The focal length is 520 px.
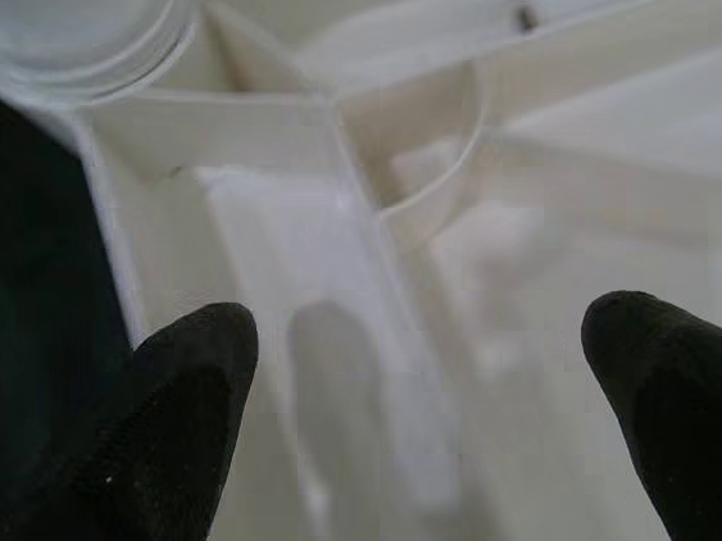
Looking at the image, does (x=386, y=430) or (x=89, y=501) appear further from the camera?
(x=386, y=430)

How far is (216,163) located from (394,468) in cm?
10.7

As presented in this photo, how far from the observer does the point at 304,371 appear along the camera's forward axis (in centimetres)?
14.7

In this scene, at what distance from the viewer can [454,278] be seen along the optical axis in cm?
17.5

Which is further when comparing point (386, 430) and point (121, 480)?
point (386, 430)

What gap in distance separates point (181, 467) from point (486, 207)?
139 millimetres

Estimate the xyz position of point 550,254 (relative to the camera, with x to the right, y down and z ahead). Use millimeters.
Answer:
(66, -6, 176)

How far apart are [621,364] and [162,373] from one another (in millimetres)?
74

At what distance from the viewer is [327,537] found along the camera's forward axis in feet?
0.43

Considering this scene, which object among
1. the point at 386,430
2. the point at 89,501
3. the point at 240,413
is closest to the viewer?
the point at 89,501

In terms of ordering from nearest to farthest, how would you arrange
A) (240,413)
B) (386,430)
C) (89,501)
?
1. (89,501)
2. (240,413)
3. (386,430)

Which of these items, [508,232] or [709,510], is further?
[508,232]

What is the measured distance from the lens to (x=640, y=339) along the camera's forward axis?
0.273 feet

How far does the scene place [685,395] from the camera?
0.239ft

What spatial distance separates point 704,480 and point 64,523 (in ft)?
0.26

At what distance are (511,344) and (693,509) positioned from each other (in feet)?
0.31

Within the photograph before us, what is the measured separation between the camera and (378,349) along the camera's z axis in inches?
5.81

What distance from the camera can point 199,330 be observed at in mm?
85

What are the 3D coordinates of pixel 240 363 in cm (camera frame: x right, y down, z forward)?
(-2.1, 1.6, 9.2)

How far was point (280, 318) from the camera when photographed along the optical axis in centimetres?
15.4

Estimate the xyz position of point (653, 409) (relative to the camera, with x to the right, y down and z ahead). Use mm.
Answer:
(46, 22, 79)

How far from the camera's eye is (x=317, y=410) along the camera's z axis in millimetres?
144
